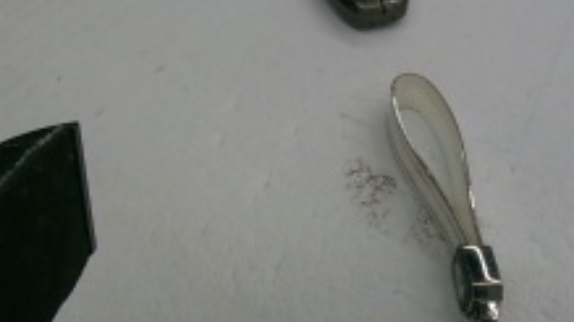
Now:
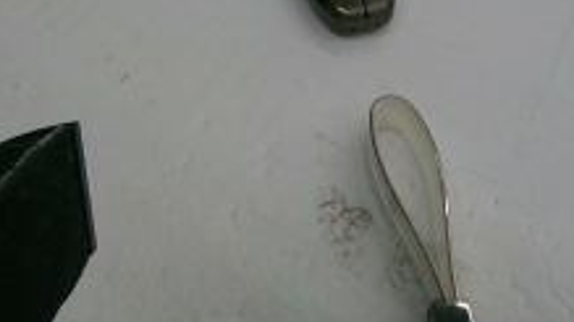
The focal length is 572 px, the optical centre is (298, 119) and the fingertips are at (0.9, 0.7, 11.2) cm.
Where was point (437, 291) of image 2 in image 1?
[462, 239]
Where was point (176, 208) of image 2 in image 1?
[213, 179]
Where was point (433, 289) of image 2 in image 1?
[458, 239]
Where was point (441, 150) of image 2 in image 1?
[459, 123]
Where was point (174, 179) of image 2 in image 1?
[210, 154]
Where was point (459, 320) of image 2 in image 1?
[484, 258]
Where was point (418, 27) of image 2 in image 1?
[431, 21]
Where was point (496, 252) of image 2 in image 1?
[513, 211]
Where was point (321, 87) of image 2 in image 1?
[342, 73]
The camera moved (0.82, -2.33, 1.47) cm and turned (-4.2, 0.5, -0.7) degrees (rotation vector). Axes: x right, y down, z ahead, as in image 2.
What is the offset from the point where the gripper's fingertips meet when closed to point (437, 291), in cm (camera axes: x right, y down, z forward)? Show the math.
Same point in image 1: (462, 239)
Lens distortion: small
With the camera's turn undone = (462, 239) rotated by (4.2, -0.5, 0.7) degrees = (453, 197)
Shift in y = 197 - 291 = -94 px
Pixels from centre = 197 - 119 = 78 px
Depth = (focal length * move down - pixels from centre * move ahead) / shift = (572 * (-2.33) - 78 * 1.47) / (-94) = (-1332.76 - 114.66) / (-94) = -1447.42 / (-94) = 15.4 cm
Right of the camera = (x - centre x) * depth / focal length = (437 - 298) * 15.4 / 572 = 3.7 cm
Down from the camera = (y - centre y) * depth / focal length = (291 - 119) * 15.4 / 572 = 4.6 cm
From the fingertips = (right, down, depth) - fingertips = (3.7, 4.6, 15.4) - (0.9, 0.7, 11.2) = (2.8, 3.9, 4.2) cm
Would the fingertips close on that exact spot? no
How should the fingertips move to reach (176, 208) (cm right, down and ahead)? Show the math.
Same point in image 1: (213, 179)
Lens distortion: small
With the camera's turn undone = (213, 179) rotated by (4.2, -0.5, 0.7) degrees = (208, 136)
Shift in y = 136 - 208 = -72 px
Pixels from centre = 136 - 119 = 17 px
Depth = (focal length * move down - pixels from centre * move ahead) / shift = (572 * (-2.33) - 17 * 1.47) / (-72) = (-1332.76 - 24.99) / (-72) = -1357.75 / (-72) = 18.9 cm
Right of the camera = (x - centre x) * depth / focal length = (176 - 298) * 18.9 / 572 = -4.0 cm
Down from the camera = (y - centre y) * depth / focal length = (208 - 119) * 18.9 / 572 = 2.9 cm
From the fingertips = (right, down, depth) - fingertips = (-4.0, 2.9, 18.9) - (0.9, 0.7, 11.2) = (-4.9, 2.2, 7.7) cm
Would the fingertips close on that exact spot? no
